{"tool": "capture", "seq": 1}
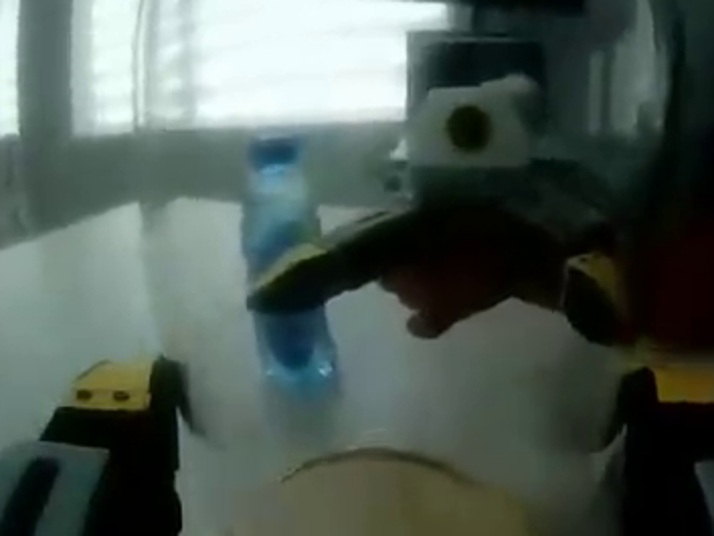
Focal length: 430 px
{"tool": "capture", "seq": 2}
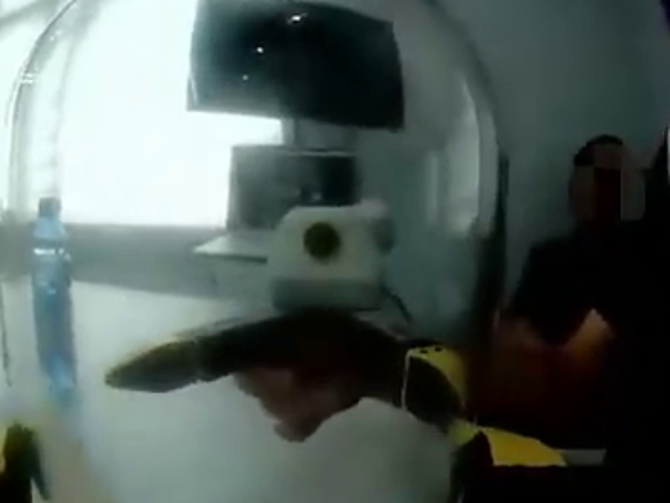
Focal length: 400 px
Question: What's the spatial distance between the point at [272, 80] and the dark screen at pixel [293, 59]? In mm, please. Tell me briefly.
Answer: Estimated: 86 millimetres.

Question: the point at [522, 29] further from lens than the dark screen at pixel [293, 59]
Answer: yes

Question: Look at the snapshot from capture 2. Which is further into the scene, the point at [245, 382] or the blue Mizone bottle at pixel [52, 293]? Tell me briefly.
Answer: The blue Mizone bottle at pixel [52, 293] is deeper.

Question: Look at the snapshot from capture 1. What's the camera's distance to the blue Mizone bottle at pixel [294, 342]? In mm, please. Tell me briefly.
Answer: I'd estimate 359 millimetres.

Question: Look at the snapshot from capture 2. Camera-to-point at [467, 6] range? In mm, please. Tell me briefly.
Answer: The point at [467, 6] sits about 1173 millimetres away.

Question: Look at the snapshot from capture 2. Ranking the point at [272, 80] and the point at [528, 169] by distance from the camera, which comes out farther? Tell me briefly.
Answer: It would be the point at [528, 169].

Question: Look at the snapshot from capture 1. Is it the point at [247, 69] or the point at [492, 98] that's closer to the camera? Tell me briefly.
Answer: I'd say the point at [492, 98].

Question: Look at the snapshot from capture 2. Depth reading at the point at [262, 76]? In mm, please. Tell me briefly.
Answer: Roughly 925 millimetres from the viewpoint.

